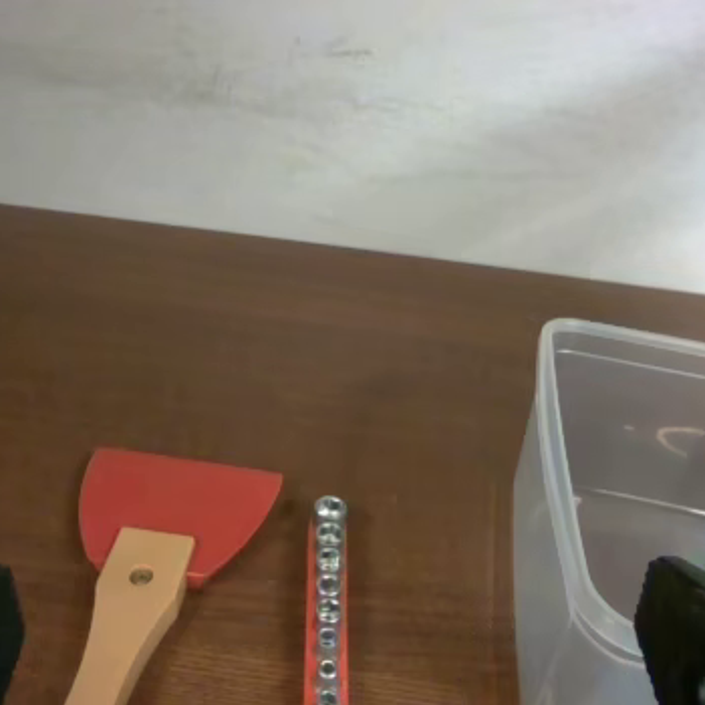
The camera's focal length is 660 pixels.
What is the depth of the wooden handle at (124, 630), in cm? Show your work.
Actual size ≈ 2.7 cm
Edge pixels: (92, 621), (158, 640)
Apparent size = √((158 − 92)² + (640 − 621)²) = 69 px
Depth = focal length × actual size ÷ apparent size = 660 × 2.7 ÷ 69 = 25.8 cm
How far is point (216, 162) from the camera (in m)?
0.591
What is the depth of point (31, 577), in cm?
28.4
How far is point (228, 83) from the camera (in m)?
0.555
